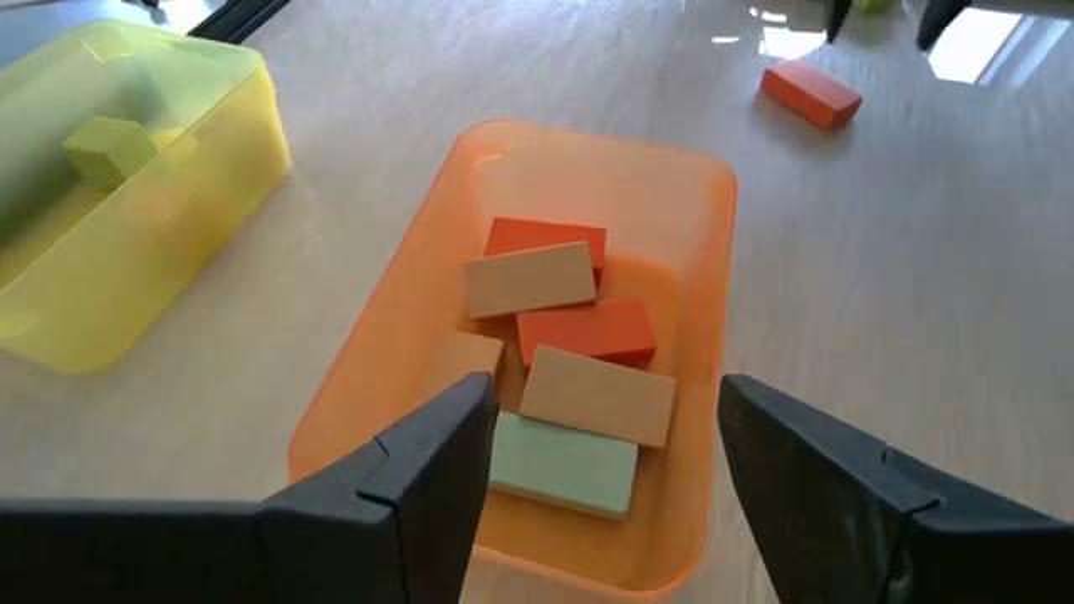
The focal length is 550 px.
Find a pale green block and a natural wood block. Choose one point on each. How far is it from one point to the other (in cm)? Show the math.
Pale green block: pixel (564, 467), depth ≈ 21.2 cm
Natural wood block: pixel (609, 400), depth ≈ 22.4 cm
Offset across the image ≈ 3.1 cm
Depth offset = 22.4 - 21.2 = 1.2 cm
Distance = √(offset across the image² + depth offset²) = √(3.1² + 1.2²) = 3.3 cm
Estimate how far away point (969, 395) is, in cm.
24.7
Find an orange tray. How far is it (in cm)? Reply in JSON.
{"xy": [524, 170], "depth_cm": 26.9}
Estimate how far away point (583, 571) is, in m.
0.206
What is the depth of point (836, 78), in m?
0.390
